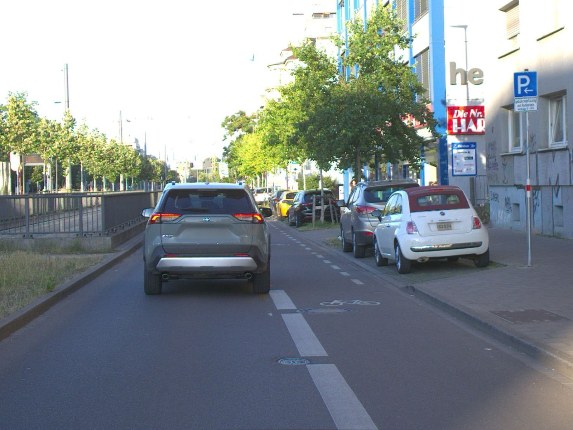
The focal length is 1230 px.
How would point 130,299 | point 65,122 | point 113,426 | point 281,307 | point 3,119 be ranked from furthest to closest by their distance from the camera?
point 65,122
point 3,119
point 130,299
point 281,307
point 113,426

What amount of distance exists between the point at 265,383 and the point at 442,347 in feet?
8.52

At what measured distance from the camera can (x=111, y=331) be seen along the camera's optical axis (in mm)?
13325

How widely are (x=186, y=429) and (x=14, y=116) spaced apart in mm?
53160

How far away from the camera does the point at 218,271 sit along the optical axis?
17.0 m

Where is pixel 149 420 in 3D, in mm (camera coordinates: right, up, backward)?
(-919, -1364, -8225)

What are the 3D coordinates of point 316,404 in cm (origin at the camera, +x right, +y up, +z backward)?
(21, -133, -871)

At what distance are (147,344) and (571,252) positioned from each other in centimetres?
1281

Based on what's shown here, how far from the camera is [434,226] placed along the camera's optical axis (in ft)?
69.8

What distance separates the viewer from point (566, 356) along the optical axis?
10322mm

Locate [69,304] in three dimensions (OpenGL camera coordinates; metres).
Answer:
(-2.91, -1.19, -16.49)

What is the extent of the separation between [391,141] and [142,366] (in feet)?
76.5

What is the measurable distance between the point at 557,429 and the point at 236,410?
2190mm

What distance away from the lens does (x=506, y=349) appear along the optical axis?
38.2 feet

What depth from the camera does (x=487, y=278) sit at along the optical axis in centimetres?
1877

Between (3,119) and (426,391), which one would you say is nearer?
(426,391)

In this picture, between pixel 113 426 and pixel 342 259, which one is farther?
pixel 342 259

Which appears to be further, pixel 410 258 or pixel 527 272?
pixel 410 258

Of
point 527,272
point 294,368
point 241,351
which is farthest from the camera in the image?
point 527,272

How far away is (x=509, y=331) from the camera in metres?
12.2

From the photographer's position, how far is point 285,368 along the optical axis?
34.5 feet

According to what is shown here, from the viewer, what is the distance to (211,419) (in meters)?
8.31

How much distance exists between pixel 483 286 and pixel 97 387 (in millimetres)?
8848
